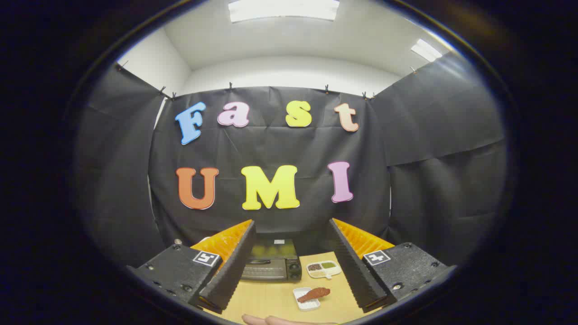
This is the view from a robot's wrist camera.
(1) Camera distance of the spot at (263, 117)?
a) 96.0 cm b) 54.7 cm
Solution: a
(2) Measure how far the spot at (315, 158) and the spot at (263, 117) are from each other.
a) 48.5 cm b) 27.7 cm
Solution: a
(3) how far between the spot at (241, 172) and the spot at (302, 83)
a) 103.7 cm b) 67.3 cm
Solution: a
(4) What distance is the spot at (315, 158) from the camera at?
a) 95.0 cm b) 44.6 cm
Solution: a
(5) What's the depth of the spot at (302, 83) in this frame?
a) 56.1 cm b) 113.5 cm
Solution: b
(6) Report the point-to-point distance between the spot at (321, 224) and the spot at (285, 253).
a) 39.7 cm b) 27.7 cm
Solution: a
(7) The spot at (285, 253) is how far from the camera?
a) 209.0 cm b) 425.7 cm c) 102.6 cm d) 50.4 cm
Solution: d
